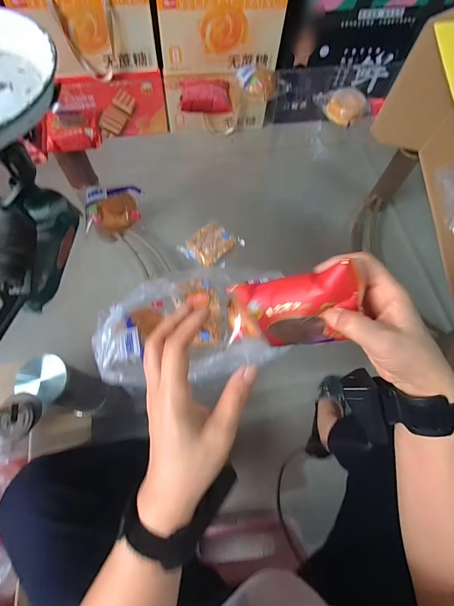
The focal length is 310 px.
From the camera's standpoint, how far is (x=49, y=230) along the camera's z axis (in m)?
0.531

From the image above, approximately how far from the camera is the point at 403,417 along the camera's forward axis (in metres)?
0.290

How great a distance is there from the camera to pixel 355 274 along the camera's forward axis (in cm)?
26.3

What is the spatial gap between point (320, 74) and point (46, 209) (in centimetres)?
120.5

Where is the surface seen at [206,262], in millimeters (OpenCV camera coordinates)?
(-35, -70, 545)

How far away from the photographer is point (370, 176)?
4.356ft

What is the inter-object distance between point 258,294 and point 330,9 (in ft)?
4.010

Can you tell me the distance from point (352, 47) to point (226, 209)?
0.775 m

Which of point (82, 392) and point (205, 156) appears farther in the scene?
point (205, 156)

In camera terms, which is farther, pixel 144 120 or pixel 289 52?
pixel 144 120

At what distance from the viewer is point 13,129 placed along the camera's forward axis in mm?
354

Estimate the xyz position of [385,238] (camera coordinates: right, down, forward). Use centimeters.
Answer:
(63.1, -25.6, 124.9)

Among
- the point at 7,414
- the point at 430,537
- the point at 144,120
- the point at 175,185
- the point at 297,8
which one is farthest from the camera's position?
the point at 175,185

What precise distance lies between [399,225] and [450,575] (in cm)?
116.8

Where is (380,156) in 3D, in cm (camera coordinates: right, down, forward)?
(62.7, -59.7, 128.4)

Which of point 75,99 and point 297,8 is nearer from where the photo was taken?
point 297,8

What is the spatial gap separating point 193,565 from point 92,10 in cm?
139.6

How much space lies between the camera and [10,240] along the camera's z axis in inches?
18.03

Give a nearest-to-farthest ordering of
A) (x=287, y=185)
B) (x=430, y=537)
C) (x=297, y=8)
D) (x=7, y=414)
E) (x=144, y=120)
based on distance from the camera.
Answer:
1. (x=430, y=537)
2. (x=7, y=414)
3. (x=297, y=8)
4. (x=144, y=120)
5. (x=287, y=185)

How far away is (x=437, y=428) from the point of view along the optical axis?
26.4 centimetres

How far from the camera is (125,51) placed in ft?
3.459

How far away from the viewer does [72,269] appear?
3.178 ft

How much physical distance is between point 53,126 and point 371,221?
38.60 inches
